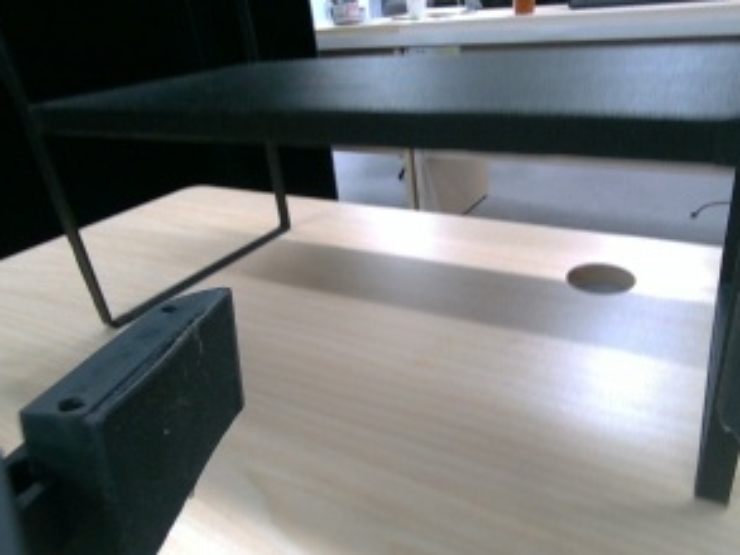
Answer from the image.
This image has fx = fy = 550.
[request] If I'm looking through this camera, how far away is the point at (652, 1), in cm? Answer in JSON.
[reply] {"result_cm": 132.8}
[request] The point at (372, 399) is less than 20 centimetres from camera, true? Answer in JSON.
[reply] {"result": false}
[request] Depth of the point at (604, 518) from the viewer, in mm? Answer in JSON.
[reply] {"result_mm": 214}
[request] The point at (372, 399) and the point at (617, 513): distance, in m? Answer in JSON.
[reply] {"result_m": 0.135}
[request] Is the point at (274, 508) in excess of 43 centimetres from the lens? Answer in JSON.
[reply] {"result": false}
